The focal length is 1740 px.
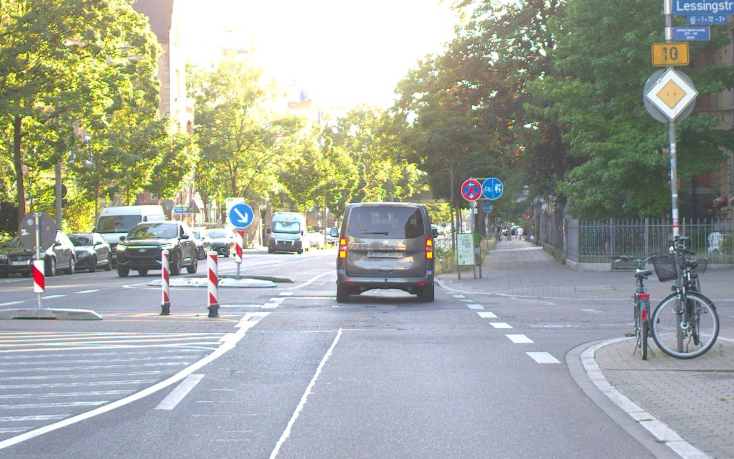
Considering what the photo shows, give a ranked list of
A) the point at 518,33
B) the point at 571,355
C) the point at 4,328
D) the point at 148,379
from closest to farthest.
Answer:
the point at 148,379 < the point at 571,355 < the point at 4,328 < the point at 518,33

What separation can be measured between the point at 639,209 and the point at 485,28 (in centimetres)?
1073

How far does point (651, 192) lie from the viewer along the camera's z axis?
53654 mm

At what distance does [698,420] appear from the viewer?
13.1 metres

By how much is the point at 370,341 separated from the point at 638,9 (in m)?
31.1

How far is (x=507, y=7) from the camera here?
192 feet

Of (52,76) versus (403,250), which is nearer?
(403,250)

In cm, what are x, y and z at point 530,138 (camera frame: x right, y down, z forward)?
(636, -351, 6772)

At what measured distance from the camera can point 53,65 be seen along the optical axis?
197 ft

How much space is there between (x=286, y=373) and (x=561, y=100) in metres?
44.0

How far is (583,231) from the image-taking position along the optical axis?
180 ft

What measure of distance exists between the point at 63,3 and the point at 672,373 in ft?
123

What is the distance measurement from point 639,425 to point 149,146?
61.7 metres

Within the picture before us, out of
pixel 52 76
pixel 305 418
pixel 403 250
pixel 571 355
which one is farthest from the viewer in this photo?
pixel 52 76

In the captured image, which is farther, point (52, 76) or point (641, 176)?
point (52, 76)

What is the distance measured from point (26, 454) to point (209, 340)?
400 inches

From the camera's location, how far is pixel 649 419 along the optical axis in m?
13.3

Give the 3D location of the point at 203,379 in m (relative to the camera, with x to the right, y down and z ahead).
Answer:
(-1.51, 1.37, 16.07)

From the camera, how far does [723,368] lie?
55.1ft

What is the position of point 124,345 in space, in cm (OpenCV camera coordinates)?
(-285, 135, 2040)

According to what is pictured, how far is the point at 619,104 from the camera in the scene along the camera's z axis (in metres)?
51.3

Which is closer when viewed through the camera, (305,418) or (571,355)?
(305,418)

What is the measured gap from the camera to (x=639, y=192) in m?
54.0
